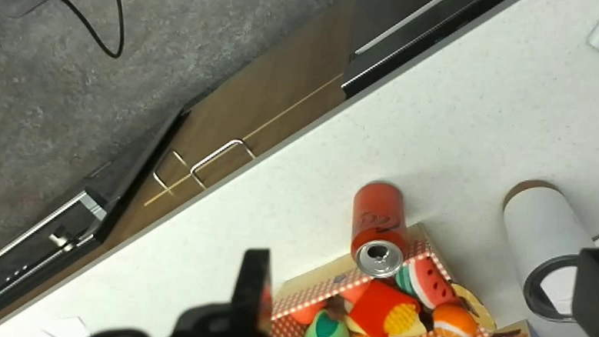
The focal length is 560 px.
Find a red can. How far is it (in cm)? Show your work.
Location: (380, 218)
Edges: (353, 229), (405, 229)
Span in pixels = 405 − 353 = 52 px
Physical span ≈ 6.2 cm
Distance = focal length × physical span ÷ span in pixels = 560 × 6.2 ÷ 52 = 66.8 cm
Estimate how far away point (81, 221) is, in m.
1.18
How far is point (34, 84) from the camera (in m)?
1.85
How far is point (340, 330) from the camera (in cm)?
79.1
